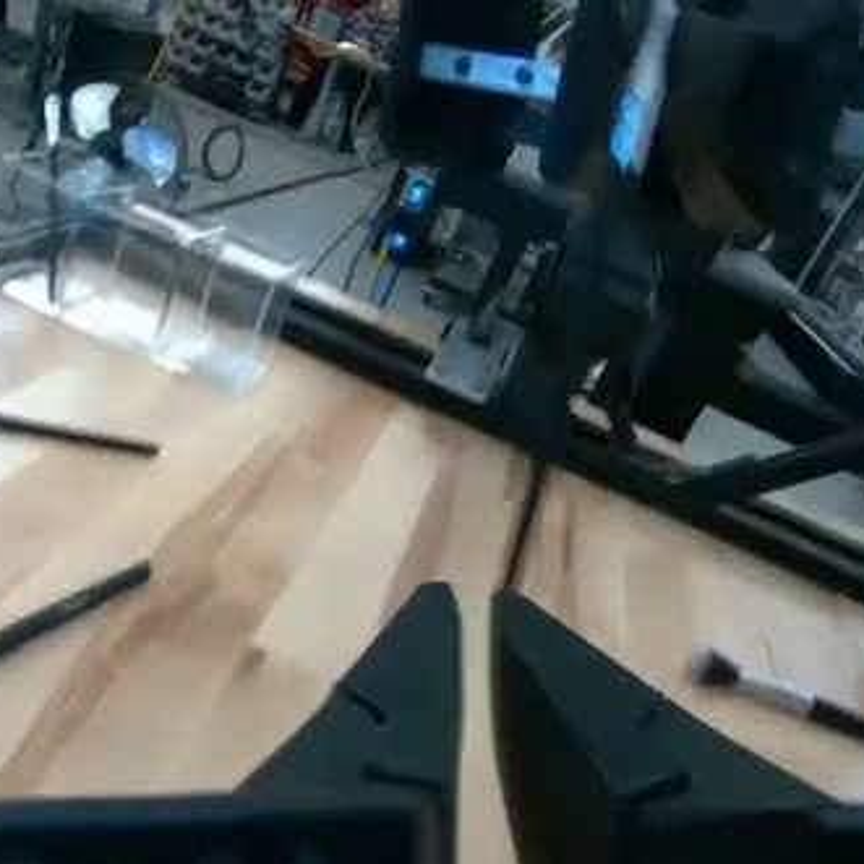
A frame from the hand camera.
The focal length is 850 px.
Q: Which side of the fingers is the dark handle seen at 831,716 on, and how far over? Use centimetres. Roughly is fine. Use signs: + is right.
A: +22
Q: In the wrist-mounted camera's picture, how far above or below the tool's aim does the dark handle seen at 831,716 appear? Use centimetres. Roughly is fine. Use signs: + is up.
A: -22
Q: What's the depth to the dark handle seen at 831,716? Use centimetres. Roughly is fine.
A: 45
